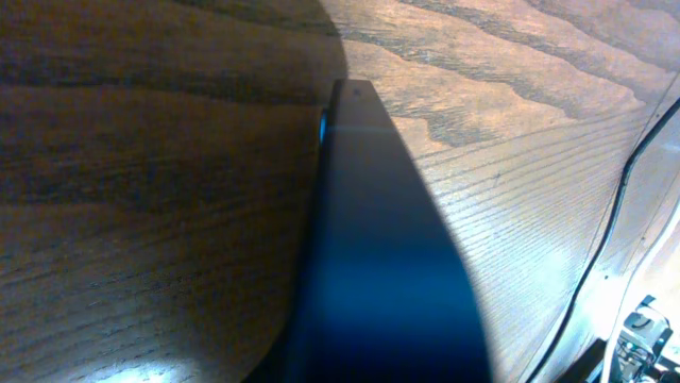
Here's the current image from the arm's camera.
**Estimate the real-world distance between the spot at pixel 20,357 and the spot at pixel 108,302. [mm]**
It's about 15 mm.

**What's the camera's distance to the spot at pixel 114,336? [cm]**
It's 6.9 cm away.

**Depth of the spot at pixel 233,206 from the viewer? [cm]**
About 7.4 cm from the camera.

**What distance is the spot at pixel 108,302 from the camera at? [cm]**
Estimated at 6.6 cm.

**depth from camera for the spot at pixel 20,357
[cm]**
Somewhere near 6.1 cm.

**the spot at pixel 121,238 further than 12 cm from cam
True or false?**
false

